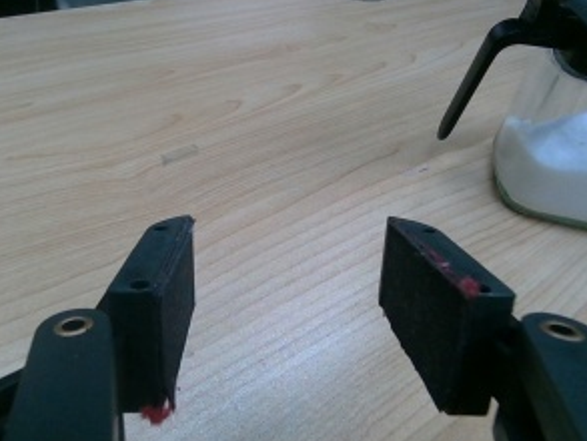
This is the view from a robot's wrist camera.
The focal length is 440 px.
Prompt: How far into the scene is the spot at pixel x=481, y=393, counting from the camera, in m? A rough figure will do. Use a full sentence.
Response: The spot at pixel x=481, y=393 has a depth from the camera of 0.08 m.

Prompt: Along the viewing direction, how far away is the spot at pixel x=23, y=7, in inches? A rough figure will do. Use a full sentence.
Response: The z-distance from the camera to the spot at pixel x=23, y=7 is 52 in.

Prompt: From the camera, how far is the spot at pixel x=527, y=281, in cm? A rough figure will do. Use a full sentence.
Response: From where the picture was taken, the spot at pixel x=527, y=281 is about 19 cm away.

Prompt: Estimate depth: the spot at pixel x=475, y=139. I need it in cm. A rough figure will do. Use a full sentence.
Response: Measured from the camera, the spot at pixel x=475, y=139 is 27 cm away.

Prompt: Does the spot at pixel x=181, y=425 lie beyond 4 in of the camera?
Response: yes

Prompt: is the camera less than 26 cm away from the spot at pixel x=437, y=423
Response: yes

